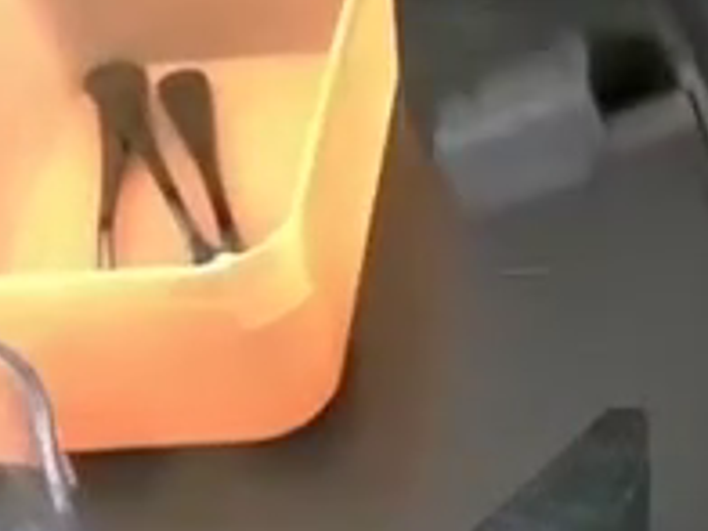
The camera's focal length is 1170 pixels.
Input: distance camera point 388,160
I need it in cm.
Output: I'd estimate 38.8 cm.
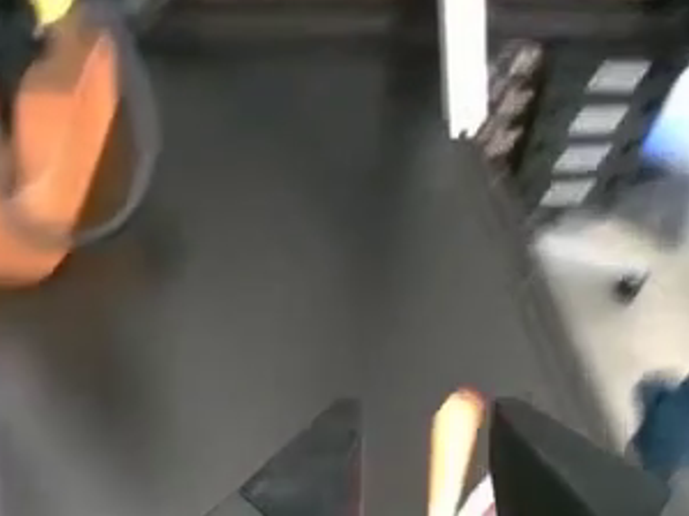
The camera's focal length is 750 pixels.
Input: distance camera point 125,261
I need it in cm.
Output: I'd estimate 42.4 cm.
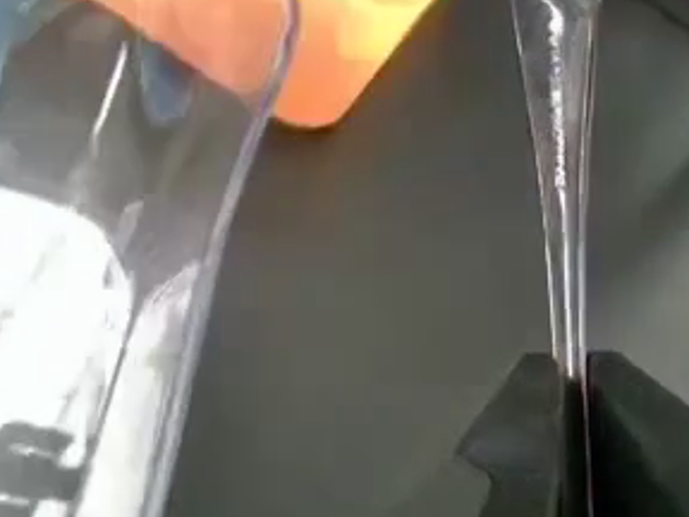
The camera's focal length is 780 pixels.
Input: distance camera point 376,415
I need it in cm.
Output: I'd estimate 23.3 cm.
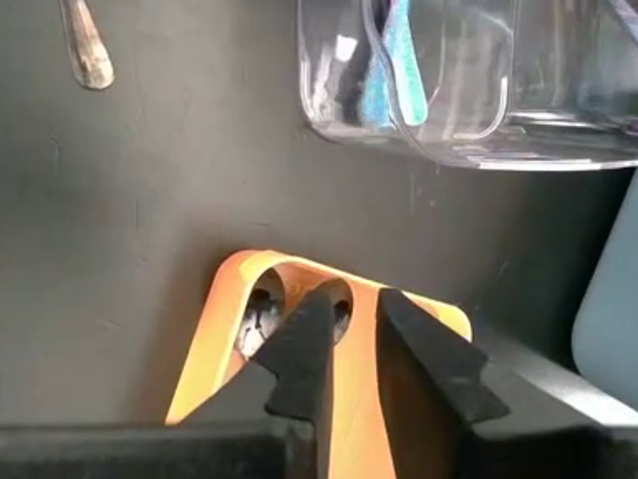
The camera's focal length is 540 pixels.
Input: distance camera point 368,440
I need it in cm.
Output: I'd estimate 33.1 cm.
